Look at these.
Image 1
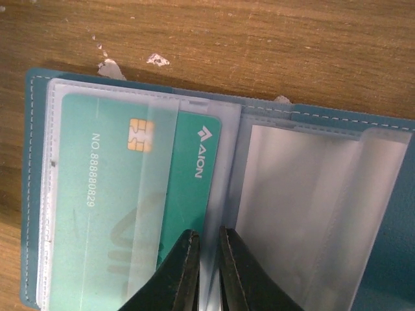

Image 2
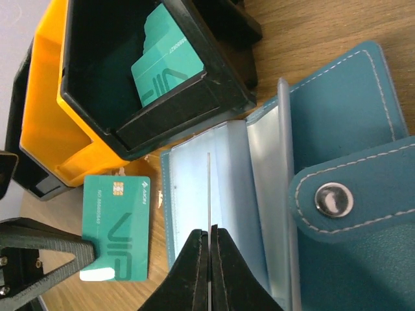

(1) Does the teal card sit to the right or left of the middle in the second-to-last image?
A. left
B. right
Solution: A
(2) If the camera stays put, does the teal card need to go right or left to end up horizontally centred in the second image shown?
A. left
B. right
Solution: B
